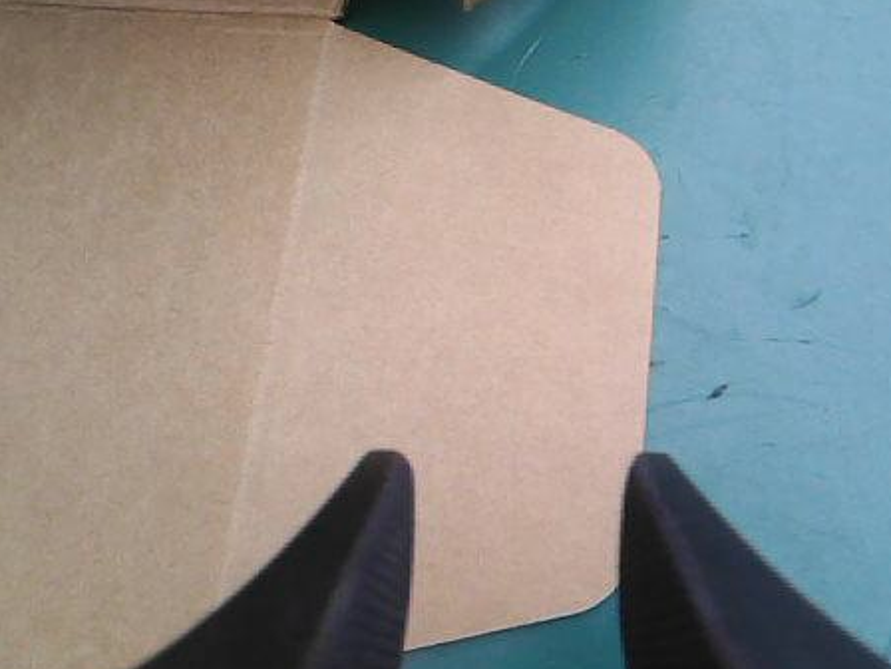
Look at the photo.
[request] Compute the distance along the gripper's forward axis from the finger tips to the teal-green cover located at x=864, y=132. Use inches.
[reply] 6.1 in
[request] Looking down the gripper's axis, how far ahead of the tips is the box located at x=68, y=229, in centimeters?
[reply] 15.4 cm
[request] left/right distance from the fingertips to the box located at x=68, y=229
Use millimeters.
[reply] 121 mm left
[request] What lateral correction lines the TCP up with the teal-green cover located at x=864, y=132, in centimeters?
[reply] 9.4 cm right
